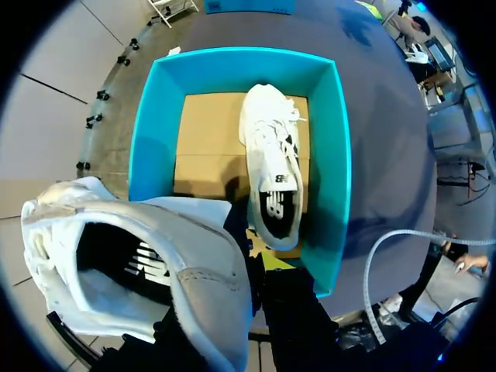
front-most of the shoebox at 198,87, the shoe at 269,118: shoe
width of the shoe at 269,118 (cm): 7
